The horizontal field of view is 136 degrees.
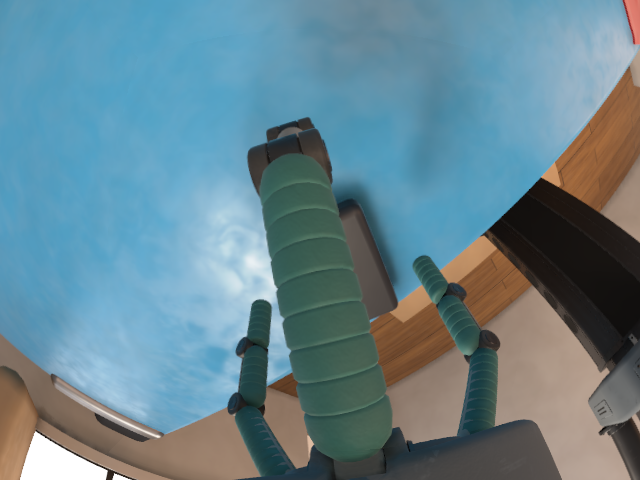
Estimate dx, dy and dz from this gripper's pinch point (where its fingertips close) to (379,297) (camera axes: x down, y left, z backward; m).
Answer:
(0.051, -0.051, -0.073)

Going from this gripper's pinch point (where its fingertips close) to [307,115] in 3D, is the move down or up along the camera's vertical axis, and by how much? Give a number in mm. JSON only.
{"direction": "up", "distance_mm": 95}

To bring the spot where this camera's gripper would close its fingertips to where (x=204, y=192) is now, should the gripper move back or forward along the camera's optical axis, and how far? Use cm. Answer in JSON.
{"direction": "forward", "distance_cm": 3.0}

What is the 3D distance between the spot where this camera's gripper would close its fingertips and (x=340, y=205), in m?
0.05

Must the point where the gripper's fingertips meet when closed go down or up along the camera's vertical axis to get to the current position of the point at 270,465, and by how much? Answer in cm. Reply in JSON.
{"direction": "down", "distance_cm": 9.0}

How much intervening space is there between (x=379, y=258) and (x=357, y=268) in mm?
21

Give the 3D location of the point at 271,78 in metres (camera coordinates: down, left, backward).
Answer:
(-0.115, 0.035, -0.166)

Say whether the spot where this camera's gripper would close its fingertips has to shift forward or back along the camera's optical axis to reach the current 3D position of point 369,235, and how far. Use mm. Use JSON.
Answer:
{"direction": "forward", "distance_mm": 38}

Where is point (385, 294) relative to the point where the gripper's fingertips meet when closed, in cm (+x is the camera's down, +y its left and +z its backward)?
(4.8, -5.6, -7.1)

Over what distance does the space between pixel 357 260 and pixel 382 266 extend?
0.086ft

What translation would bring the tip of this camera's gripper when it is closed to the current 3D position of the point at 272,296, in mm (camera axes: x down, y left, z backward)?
(54, 55, -93)

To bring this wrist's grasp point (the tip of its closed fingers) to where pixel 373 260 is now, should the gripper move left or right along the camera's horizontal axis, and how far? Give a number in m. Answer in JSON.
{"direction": "right", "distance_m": 0.039}

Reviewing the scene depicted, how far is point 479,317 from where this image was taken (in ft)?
4.90

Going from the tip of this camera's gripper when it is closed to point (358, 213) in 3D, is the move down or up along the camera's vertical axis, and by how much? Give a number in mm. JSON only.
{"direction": "up", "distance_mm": 24}

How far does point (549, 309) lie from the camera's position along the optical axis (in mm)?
1223

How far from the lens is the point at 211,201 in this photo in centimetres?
21.1

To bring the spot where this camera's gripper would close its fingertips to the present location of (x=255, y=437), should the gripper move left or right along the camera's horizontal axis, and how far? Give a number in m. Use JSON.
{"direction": "left", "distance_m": 0.037}

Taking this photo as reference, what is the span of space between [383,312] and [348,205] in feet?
0.40

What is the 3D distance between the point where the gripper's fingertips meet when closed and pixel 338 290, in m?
0.13

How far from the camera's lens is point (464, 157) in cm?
20.8
